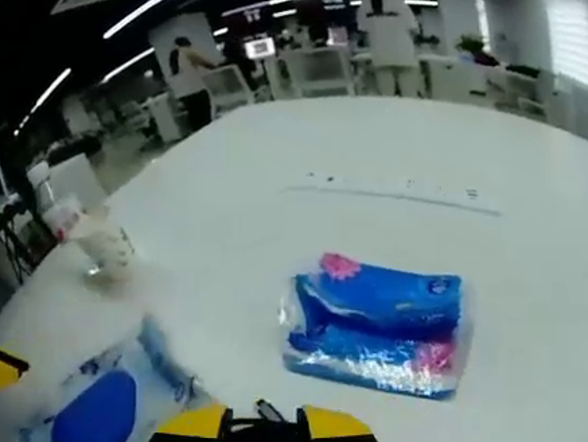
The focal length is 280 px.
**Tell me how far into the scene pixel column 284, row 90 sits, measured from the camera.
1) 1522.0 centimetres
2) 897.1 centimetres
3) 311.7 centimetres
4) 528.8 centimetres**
3

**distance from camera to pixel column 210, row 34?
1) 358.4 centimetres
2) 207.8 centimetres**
1

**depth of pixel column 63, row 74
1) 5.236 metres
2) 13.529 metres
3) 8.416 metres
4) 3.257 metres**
4

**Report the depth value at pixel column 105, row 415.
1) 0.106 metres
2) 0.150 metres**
2

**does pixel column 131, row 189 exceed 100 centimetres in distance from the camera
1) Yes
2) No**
2

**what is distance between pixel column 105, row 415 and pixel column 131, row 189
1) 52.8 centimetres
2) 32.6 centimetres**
1

